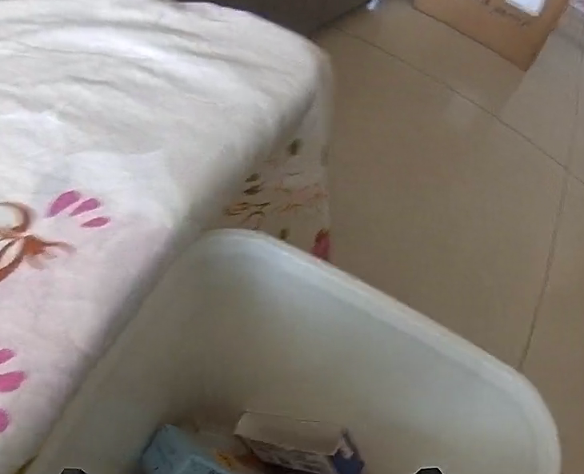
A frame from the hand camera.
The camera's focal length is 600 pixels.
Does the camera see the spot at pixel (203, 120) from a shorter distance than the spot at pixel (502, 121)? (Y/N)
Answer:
Y
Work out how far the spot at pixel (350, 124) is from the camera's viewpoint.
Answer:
30.3 inches
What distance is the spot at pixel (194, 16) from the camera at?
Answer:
11.2 inches
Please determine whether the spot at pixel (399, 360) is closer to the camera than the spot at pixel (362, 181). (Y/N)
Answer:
Y
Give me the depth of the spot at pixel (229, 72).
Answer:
9.7 inches
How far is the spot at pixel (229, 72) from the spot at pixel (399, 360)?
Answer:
6.8 inches
